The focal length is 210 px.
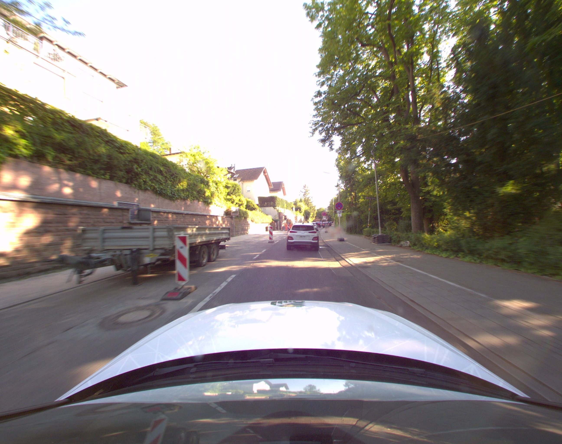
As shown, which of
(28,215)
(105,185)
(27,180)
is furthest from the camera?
(105,185)

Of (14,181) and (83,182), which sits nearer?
(14,181)

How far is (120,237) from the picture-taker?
5.55 metres

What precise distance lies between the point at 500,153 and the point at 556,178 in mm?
1507

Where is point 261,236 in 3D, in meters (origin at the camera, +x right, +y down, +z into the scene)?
(-2.78, 1.82, 25.19)

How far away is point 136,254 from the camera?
530 cm

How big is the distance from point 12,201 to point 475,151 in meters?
13.9

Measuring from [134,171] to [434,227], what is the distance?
20.5m

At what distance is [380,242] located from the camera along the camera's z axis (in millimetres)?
12225

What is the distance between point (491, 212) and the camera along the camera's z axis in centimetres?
651

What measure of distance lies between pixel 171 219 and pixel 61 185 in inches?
235

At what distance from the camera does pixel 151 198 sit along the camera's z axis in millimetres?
12619

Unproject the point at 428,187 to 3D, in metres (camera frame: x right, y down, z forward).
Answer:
(6.03, -1.37, 8.84)

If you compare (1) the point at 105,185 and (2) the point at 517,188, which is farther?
(1) the point at 105,185

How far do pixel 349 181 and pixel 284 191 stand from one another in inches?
1924

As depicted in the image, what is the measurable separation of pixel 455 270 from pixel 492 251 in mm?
1308

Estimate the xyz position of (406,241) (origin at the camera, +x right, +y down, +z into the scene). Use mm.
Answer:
(6268, 1044, 10811)

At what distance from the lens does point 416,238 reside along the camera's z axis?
31.7ft

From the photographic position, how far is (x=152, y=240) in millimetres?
5460

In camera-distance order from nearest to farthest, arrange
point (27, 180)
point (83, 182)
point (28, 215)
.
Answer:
point (28, 215) → point (27, 180) → point (83, 182)

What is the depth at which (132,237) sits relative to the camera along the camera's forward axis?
18.1ft

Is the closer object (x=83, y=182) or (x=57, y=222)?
(x=57, y=222)

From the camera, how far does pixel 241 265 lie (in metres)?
7.63
